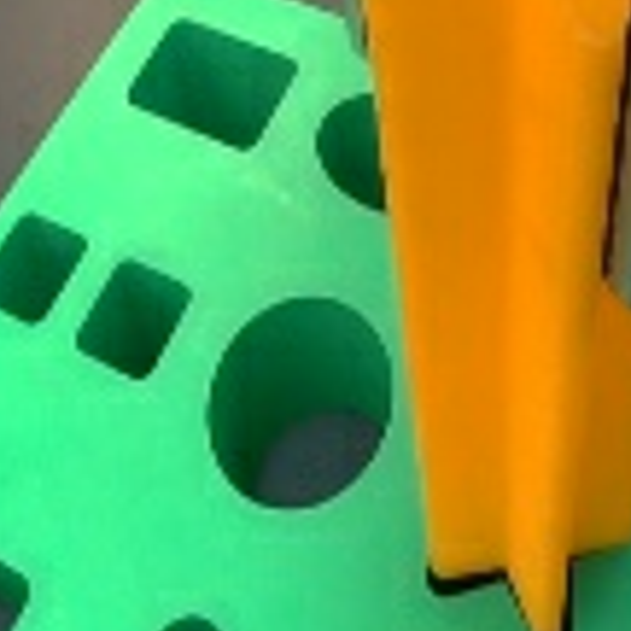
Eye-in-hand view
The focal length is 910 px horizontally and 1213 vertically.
In terms of depth, which comes first from the camera: pixel 312,482 or pixel 148,2?
pixel 312,482

What's the distance between pixel 575,271 and pixel 125,581? (Unit: cm) A rough figure will do. Leave out the unit.
15

Does the camera see pixel 575,271 at a greater distance than pixel 125,581? Answer yes or no.
No.

Need depth of pixel 300,78 from the camera. (Unit: cm) A rough figure will do. Leave out the unit.
32

In this picture, how far from the camera is pixel 458,587? (Unit: cm) A rough figure will do. Leave out the unit.
23

Pixel 312,482 and pixel 148,2: distance? (Unit: cm) A rough figure will do. Leave out the unit.
15

How far from the camera would you say pixel 102,230 is? (Unit: cm) A rough figure will do. Leave out the unit.
30

Calculate the distance from pixel 300,78 to pixel 458,587. (Unit: cm) A rough figure will do. Leave out the unit.
15

